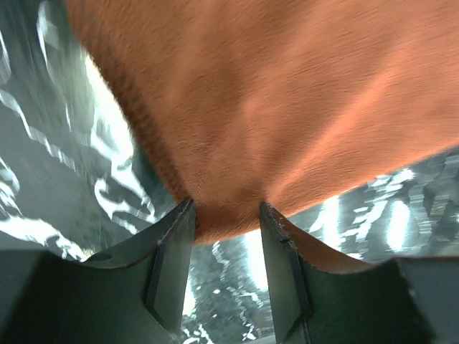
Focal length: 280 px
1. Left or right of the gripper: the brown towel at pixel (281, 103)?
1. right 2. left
1
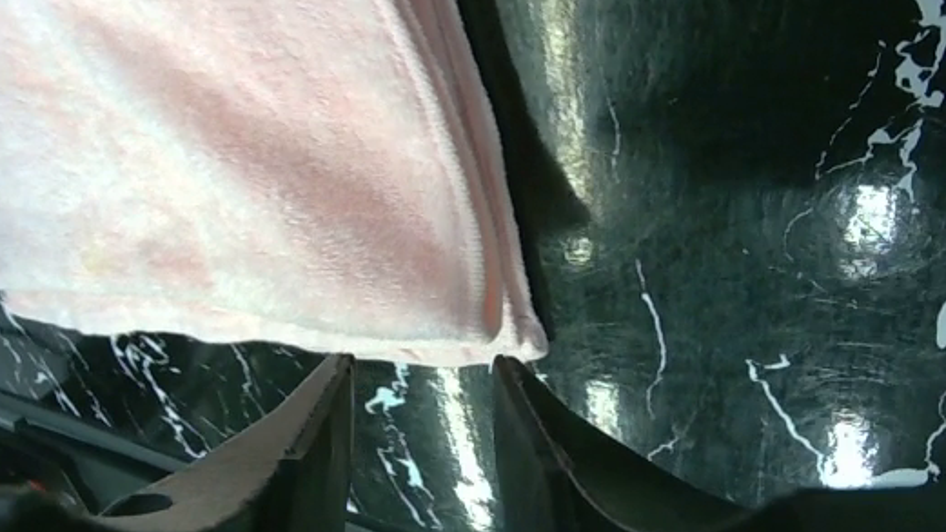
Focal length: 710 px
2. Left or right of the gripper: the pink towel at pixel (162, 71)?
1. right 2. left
2
